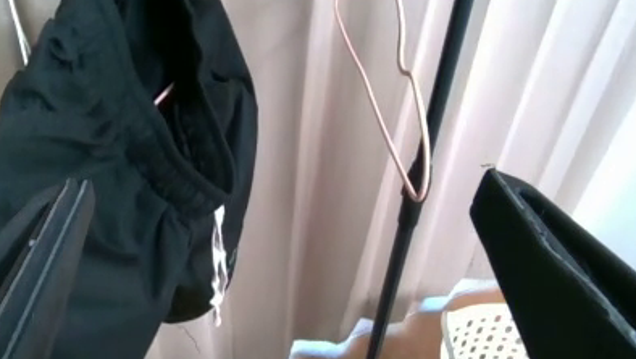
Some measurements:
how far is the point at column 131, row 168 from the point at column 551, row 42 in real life Just about 98.9 centimeters.
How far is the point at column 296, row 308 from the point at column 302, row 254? ~16.6 centimeters
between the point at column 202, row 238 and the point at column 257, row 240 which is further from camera The point at column 257, row 240 is the more distant one.
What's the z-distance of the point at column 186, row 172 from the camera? It's roughly 41.4 centimeters from the lens.
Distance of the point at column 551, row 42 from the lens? Close to 114.3 centimeters.
